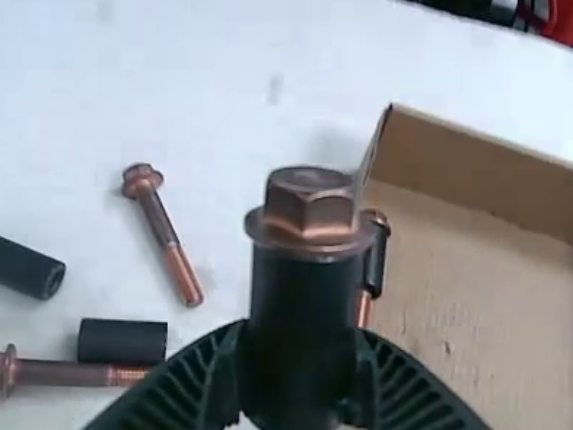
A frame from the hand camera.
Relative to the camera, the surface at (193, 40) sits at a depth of 39.0 cm.
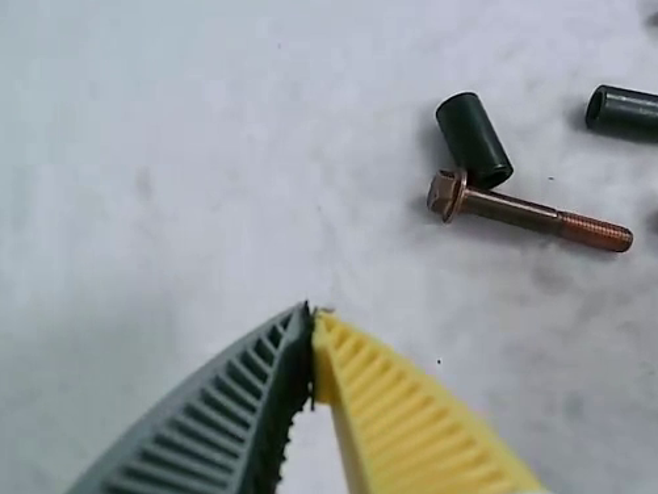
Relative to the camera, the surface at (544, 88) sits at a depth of 23.7 cm.
